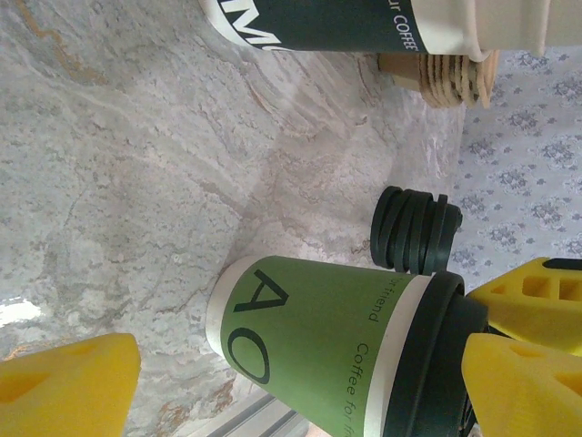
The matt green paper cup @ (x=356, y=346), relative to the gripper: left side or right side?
Right
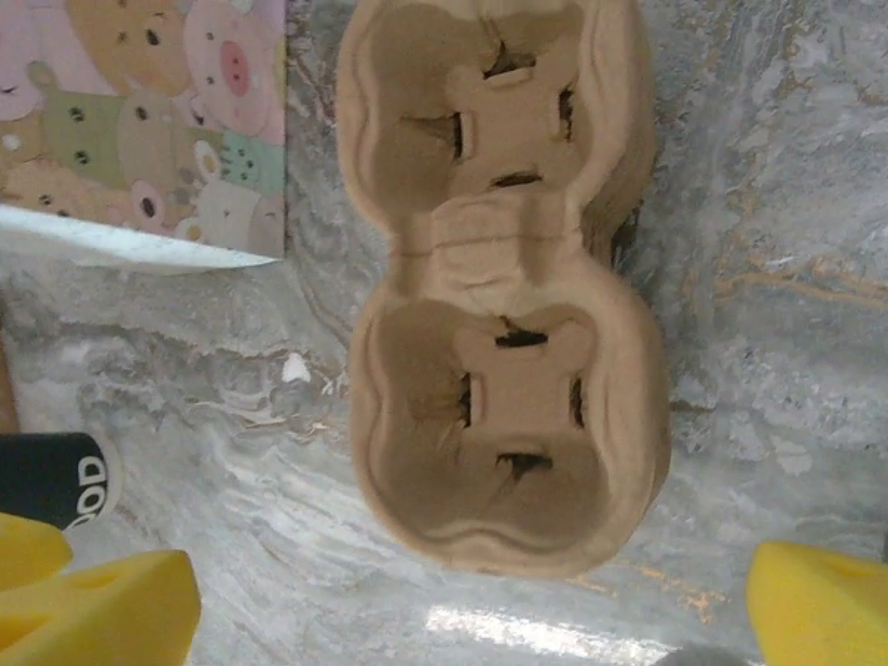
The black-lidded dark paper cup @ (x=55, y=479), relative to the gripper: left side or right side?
Left
